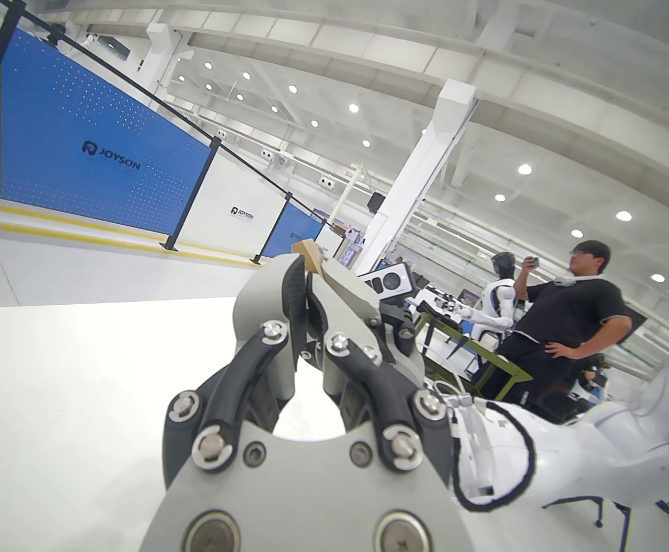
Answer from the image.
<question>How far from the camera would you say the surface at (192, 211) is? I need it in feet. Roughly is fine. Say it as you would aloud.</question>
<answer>Eight feet.</answer>
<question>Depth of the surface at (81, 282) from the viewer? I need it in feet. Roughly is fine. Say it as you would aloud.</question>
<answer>Four feet.</answer>
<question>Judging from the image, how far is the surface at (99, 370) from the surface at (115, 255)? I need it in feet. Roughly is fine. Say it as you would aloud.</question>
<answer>Six feet.</answer>
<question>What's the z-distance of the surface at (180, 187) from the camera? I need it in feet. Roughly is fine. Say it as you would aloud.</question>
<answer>Seven feet.</answer>
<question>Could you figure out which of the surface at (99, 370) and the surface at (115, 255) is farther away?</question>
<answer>The surface at (115, 255).</answer>
